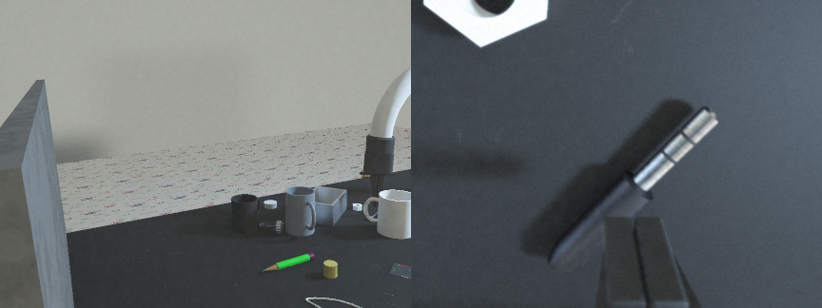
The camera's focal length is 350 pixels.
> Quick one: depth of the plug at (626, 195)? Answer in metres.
0.101 m
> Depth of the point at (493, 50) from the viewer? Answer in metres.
0.094 m
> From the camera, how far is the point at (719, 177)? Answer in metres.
0.113 m
